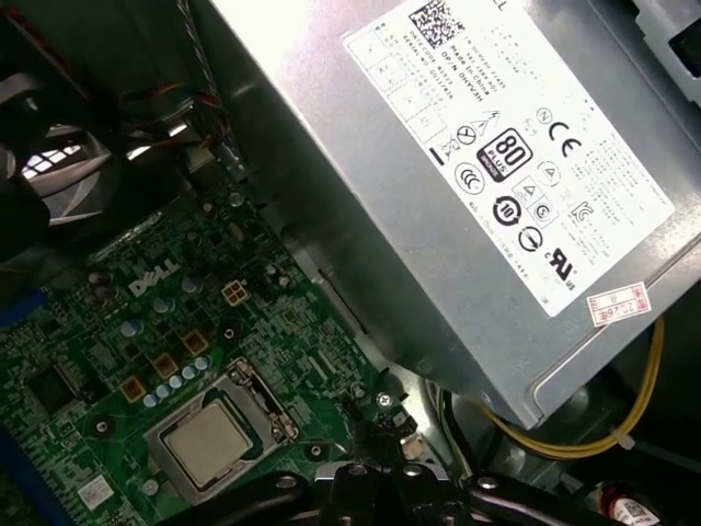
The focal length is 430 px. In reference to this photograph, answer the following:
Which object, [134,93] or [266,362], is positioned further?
[266,362]

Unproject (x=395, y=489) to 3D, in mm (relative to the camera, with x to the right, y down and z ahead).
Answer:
(11, 53, 104)

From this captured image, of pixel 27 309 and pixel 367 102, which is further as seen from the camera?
pixel 27 309

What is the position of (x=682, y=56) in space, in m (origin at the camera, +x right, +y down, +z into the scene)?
(0.078, -0.050, 0.100)

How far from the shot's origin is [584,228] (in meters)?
0.101

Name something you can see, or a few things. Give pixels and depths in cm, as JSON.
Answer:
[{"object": "single cpu", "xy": [206, 447], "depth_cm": 21.4}]

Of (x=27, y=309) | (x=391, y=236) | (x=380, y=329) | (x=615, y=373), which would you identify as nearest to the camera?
(x=391, y=236)

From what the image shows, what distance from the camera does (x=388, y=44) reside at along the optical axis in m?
0.099

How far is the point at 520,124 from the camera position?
10.2 centimetres

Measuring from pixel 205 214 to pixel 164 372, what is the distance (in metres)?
0.083

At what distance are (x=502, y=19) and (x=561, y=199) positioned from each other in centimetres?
4.6

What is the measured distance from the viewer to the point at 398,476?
4.32 inches

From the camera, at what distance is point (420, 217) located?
0.096 m

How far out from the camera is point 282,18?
3.82 inches

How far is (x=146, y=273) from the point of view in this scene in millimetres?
224

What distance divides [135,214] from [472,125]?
5.34 inches

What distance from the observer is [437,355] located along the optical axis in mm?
124

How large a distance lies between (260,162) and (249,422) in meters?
0.129
